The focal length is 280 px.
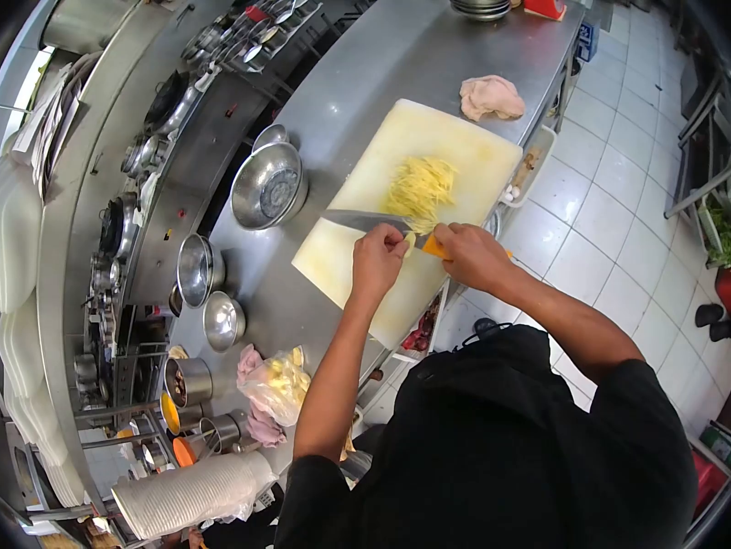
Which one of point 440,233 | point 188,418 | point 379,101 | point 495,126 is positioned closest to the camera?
point 440,233

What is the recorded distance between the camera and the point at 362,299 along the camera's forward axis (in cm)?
39.4

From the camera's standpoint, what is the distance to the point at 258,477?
58.0 centimetres

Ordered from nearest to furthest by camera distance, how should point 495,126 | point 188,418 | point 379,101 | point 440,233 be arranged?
point 440,233 → point 495,126 → point 379,101 → point 188,418

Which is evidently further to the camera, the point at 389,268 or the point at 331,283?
the point at 331,283

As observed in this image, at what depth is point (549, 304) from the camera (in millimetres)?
304

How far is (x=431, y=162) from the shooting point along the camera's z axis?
0.49 meters

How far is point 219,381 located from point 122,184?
242.4 cm

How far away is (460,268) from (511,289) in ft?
0.26

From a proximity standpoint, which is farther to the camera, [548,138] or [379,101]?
[548,138]

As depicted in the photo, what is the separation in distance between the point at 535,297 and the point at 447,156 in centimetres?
31.7

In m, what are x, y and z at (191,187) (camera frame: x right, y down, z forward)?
(-1.122, -0.571, 1.497)

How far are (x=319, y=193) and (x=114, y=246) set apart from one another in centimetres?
184.3

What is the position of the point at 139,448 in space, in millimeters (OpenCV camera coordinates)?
(-1249, 960, 932)

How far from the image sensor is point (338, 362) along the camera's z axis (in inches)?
14.49

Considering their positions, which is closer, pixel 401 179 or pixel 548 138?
pixel 401 179

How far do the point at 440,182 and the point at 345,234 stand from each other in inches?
8.72

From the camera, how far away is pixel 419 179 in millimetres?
492

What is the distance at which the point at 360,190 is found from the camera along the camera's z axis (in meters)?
0.58

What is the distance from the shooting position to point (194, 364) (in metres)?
0.82

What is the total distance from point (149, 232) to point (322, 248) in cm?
157.5

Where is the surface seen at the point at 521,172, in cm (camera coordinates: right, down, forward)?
(68.7, -44.8, 103.8)

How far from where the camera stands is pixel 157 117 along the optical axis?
126.3 centimetres
